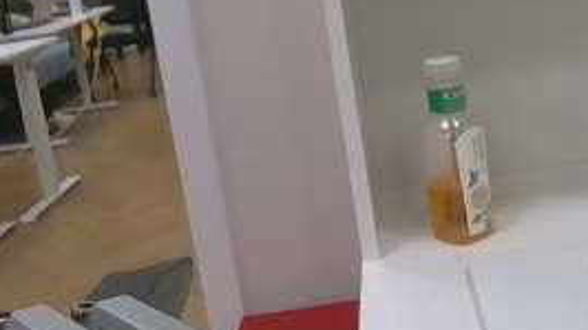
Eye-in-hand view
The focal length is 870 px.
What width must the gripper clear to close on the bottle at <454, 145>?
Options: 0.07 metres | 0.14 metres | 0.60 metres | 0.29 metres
0.07 metres
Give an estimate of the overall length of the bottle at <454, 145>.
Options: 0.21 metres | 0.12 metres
0.21 metres
